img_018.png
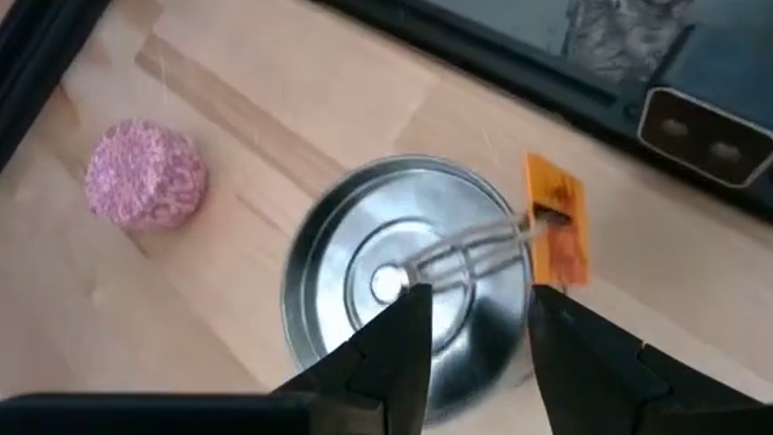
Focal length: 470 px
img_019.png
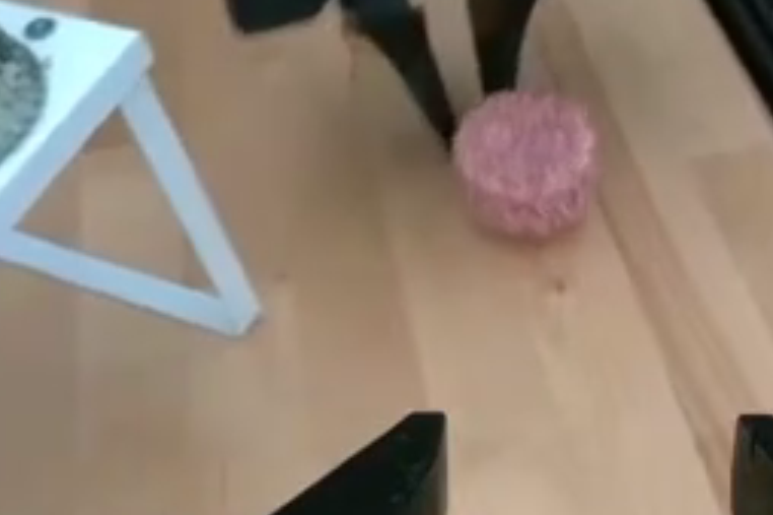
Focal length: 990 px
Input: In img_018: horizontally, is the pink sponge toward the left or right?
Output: Left.
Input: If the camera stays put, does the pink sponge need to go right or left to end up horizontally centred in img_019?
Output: Left.
